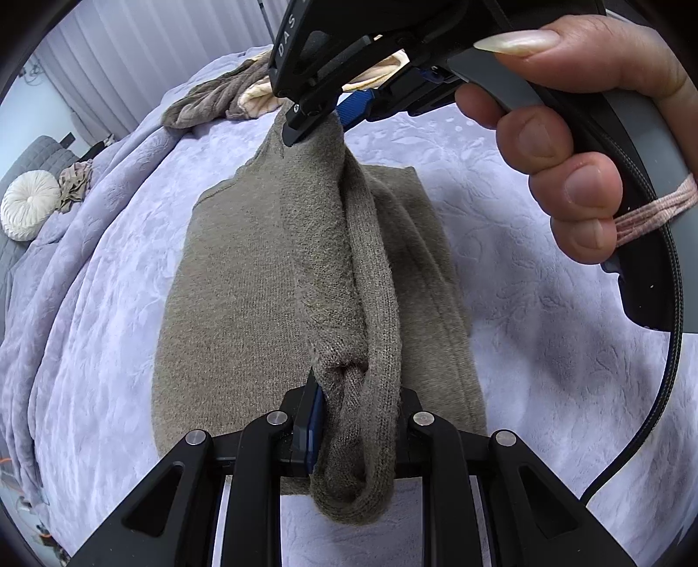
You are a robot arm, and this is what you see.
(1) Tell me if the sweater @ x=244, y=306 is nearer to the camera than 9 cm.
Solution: No.
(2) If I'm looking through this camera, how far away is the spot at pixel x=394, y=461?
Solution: Roughly 6.7 cm.
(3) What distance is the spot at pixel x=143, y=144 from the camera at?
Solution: Roughly 36.6 cm.
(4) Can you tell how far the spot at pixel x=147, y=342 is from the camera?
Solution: Roughly 20.5 cm.
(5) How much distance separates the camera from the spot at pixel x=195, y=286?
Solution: Roughly 16.0 cm.
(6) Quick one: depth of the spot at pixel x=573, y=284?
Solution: Roughly 14.6 cm.
